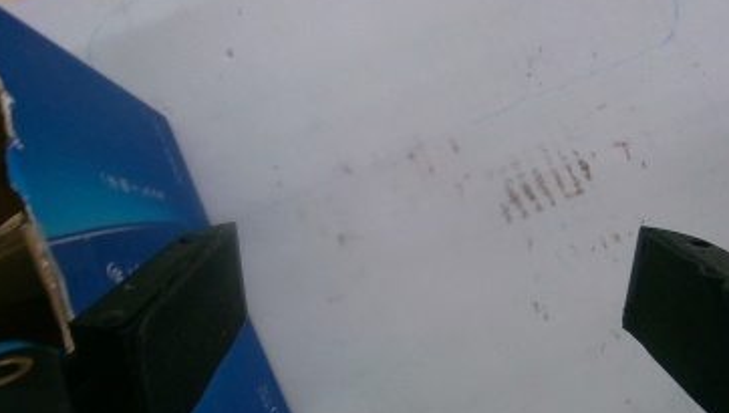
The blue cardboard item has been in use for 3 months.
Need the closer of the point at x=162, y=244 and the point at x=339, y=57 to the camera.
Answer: the point at x=162, y=244
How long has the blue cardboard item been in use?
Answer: 3 months
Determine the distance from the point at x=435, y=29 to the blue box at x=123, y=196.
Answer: ~23.4 centimeters
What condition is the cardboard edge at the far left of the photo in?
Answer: Torn and ragged
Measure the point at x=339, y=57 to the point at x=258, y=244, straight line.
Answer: ~14.6 centimeters
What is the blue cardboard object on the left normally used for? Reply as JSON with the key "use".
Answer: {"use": "packaging and holding goods"}
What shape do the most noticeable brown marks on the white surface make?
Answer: They form a row of short, roughly parallel stripes.
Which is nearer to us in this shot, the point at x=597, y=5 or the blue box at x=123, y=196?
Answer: the blue box at x=123, y=196
